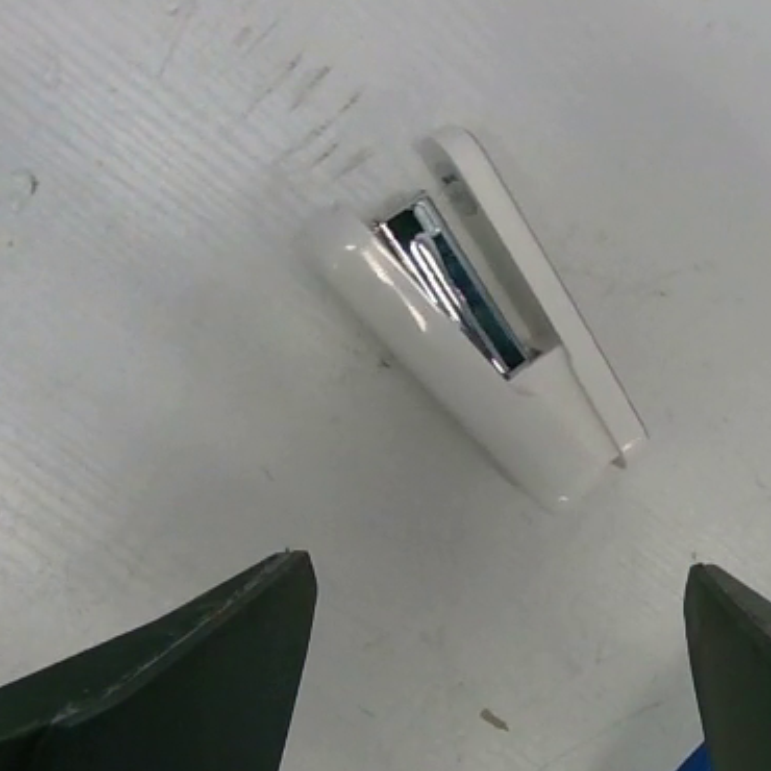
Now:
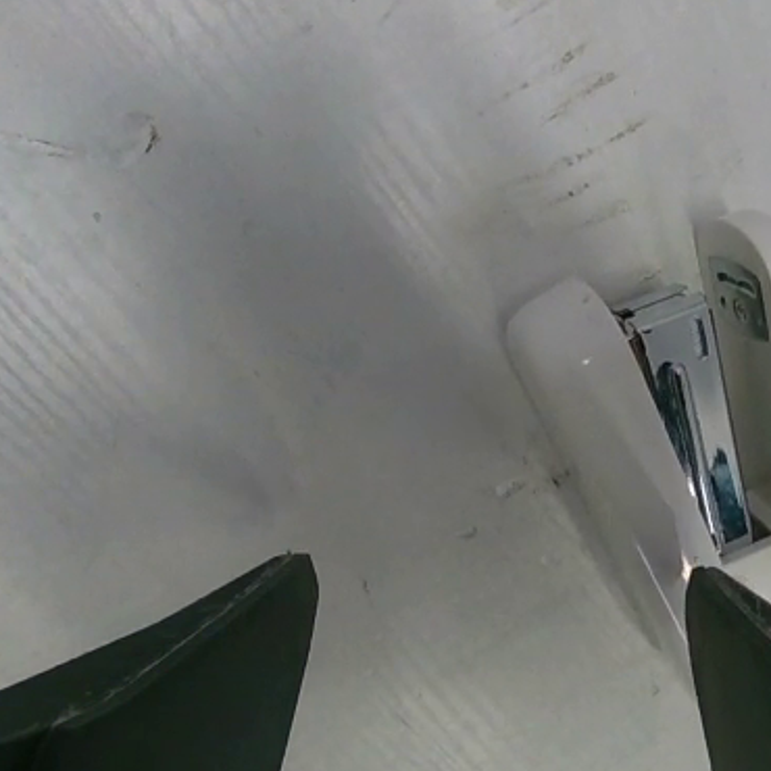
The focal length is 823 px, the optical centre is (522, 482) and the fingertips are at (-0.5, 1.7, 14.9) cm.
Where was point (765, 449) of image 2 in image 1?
[509, 289]
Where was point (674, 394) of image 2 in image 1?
[424, 264]
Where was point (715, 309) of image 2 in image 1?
[440, 200]
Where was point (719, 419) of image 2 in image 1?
[464, 275]
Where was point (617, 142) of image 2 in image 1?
[347, 111]
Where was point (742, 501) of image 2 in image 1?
[508, 332]
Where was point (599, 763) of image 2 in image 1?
[504, 593]
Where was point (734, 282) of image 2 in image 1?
[449, 180]
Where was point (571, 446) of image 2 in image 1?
[388, 337]
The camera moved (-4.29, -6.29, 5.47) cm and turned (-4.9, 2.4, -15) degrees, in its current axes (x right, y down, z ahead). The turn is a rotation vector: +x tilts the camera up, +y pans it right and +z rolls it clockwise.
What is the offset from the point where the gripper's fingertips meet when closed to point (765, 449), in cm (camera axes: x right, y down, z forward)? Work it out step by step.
Match in image 1: (509, 289)
Lens distortion: small
Corrected for the turn = (509, 289) rotated by (4.9, -2.4, 15) degrees = (535, 213)
Parallax in y = 213 − 449 = -236 px
Pixels from centre = 213 − 482 = -269 px
Depth = (focal length × move down − pixels from centre × move ahead) ÷ parallax = (823 × (-6.29) − (-269) × 5.47) ÷ (-236) = (-5176.67 − (-1471.43)) ÷ (-236) = -3705.24 ÷ (-236) = 15.7 cm
Right of the camera = (x − centre x) × depth ÷ focal length = (765 − 522) × 15.7 ÷ 823 = 4.6 cm
Down from the camera = (y − centre y) × depth ÷ focal length = (449 − 482) × 15.7 ÷ 823 = -0.6 cm
From the fingertips = (right, down, depth) − fingertips = (4.6, -0.6, 15.7) − (-0.5, 1.7, 14.9) = (5.1, -2.3, 0.8) cm
If I closed now, would that point be between the fingertips? no
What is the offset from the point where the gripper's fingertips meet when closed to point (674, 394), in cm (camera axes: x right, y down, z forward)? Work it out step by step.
Match in image 1: (424, 264)
Lens distortion: small
Corrected for the turn = (424, 264) rotated by (4.9, -2.4, 15) degrees = (457, 163)
Parallax in y = 163 − 394 = -231 px
Pixels from centre = 163 − 482 = -319 px
Depth = (focal length × move down − pixels from centre × move ahead) ÷ parallax = (823 × (-6.29) − (-319) × 5.47) ÷ (-231) = (-5176.67 − (-1744.93)) ÷ (-231) = -3431.74 ÷ (-231) = 14.9 cm
Right of the camera = (x − centre x) × depth ÷ focal length = (674 − 522) × 14.9 ÷ 823 = 2.8 cm
Down from the camera = (y − centre y) × depth ÷ focal length = (394 − 482) × 14.9 ÷ 823 = -1.6 cm
From the fingertips = (right, down, depth) − fingertips = (2.8, -1.6, 14.9) − (-0.5, 1.7, 14.9) = (3.3, -3.3, 0.0) cm
If I closed now, would that point be between the fingertips? no
